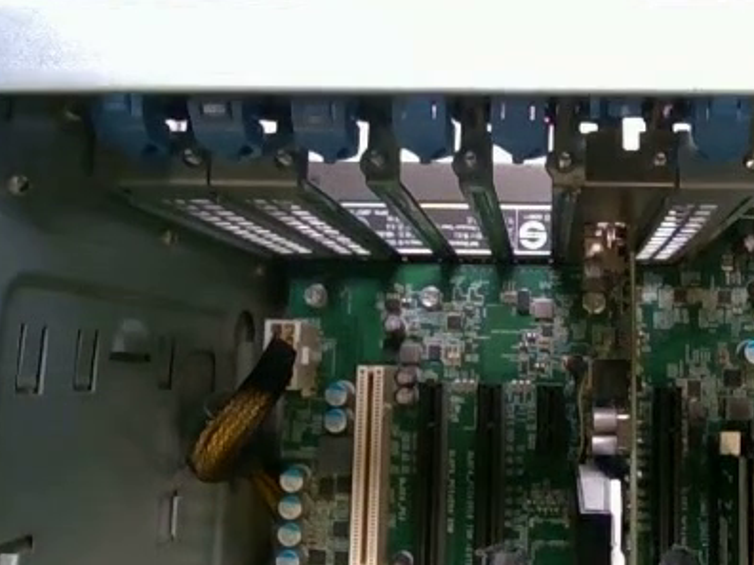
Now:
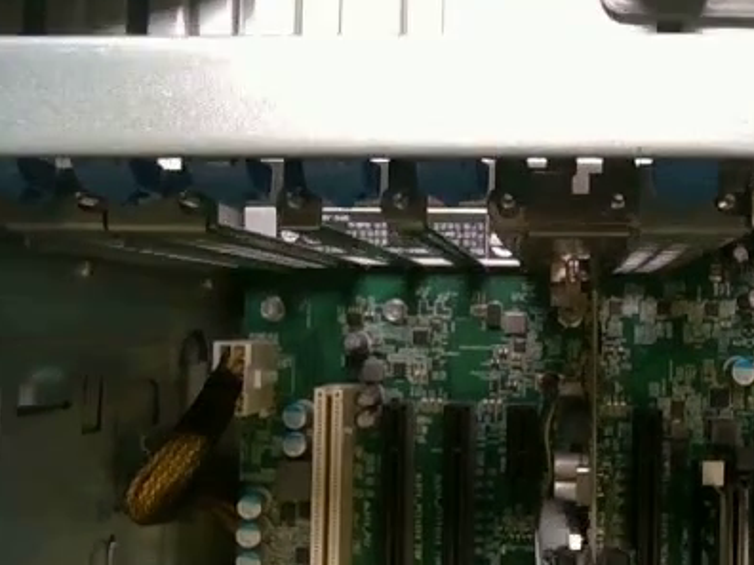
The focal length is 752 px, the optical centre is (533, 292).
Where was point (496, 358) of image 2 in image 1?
[524, 342]
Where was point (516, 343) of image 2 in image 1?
[544, 327]
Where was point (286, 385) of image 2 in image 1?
[327, 366]
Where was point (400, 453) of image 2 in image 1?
[437, 428]
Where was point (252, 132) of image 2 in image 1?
[376, 72]
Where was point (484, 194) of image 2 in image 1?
[546, 152]
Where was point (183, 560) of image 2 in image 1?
[231, 527]
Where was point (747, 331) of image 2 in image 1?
out of view
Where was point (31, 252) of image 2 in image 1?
[128, 212]
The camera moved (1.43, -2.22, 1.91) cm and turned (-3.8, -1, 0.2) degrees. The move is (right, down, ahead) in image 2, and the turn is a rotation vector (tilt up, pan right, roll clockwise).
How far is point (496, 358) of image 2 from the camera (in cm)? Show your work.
Match in image 1: (524, 342)
Lens distortion: small
Without the rotation = (524, 342) rotated by (3.8, 1, -0.2) degrees = (537, 292)
Disparity in y = 292 − 358 = -66 px
Pixels from centre = 292 − 292 = 0 px
Depth = (focal length × move down − pixels from centre × move ahead) / disparity = (752 × (-2.22) − 0 × 1.91) / (-66) = (-1669.44 − 0) / (-66) = -1669.44 / (-66) = 25.3 cm
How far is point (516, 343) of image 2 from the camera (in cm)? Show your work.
Match in image 1: (544, 327)
Lens distortion: small
Without the rotation = (544, 327) rotated by (3.8, 1, -0.2) degrees = (557, 277)
Disparity in y = 277 − 343 = -66 px
Pixels from centre = 277 − 292 = -15 px
Depth = (focal length × move down − pixels from centre × move ahead) / disparity = (752 × (-2.22) − (-15) × 1.91) / (-66) = (-1669.44 − (-28.65)) / (-66) = -1640.79 / (-66) = 24.9 cm
